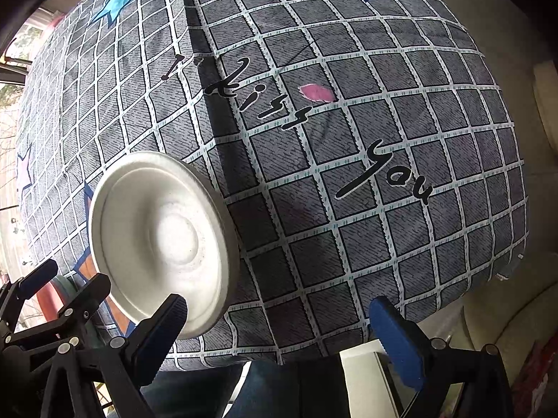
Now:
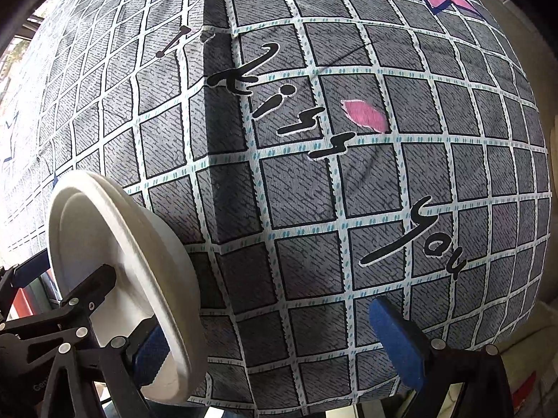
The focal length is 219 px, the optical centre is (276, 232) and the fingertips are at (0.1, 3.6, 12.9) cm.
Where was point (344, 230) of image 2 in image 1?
[317, 174]
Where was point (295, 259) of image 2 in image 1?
[286, 201]
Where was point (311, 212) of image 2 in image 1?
[291, 165]
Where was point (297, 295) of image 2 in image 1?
[293, 230]
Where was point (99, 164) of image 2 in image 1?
[128, 164]
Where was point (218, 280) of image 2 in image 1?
[232, 227]
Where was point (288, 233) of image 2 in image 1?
[277, 183]
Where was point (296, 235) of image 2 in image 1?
[284, 184]
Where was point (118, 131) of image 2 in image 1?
[141, 137]
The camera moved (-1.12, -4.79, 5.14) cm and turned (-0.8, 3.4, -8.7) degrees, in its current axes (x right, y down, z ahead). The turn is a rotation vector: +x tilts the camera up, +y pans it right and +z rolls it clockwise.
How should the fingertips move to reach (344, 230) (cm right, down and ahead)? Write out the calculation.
In image 1: (317, 174)
Lens distortion: small
Corrected for the turn = (317, 174) rotated by (0.8, -3.4, 8.7) degrees = (312, 177)
Parallax in y = 177 - 230 = -53 px
Pixels from centre = 177 - 232 = -55 px
Depth = (focal length * move down - pixels from centre * move ahead) / parallax = (219 * (-4.79) - (-55) * 5.14) / (-53) = (-1049.01 - (-282.7)) / (-53) = -766.31 / (-53) = 14.5 cm
Right of the camera: about 4.7 cm
Down from the camera: about -0.1 cm
Offset = (right, down, depth) - fingertips = (4.7, -0.1, 14.5) - (0.1, 3.6, 12.9) = (4.6, -3.7, 1.6) cm
Between the fingers? no
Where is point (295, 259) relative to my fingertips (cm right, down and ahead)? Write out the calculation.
In image 1: (286, 201)
Lens distortion: small
Corrected for the turn = (286, 201) rotated by (0.8, -3.4, 8.7) degrees = (278, 199)
Parallax in y = 199 - 259 = -60 px
Pixels from centre = 199 - 232 = -33 px
Depth = (focal length * move down - pixels from centre * move ahead) / parallax = (219 * (-4.79) - (-33) * 5.14) / (-60) = (-1049.01 - (-169.62)) / (-60) = -879.39 / (-60) = 14.7 cm
Right of the camera = (x - centre x) * depth / focal length = (295 - 276) * 14.7 / 219 = 1.3 cm
Down from the camera = (y - centre y) * depth / focal length = (259 - 232) * 14.7 / 219 = 1.8 cm
Offset = (right, down, depth) - fingertips = (1.3, 1.8, 14.7) - (0.1, 3.6, 12.9) = (1.2, -1.8, 1.8) cm
Between the fingers? no
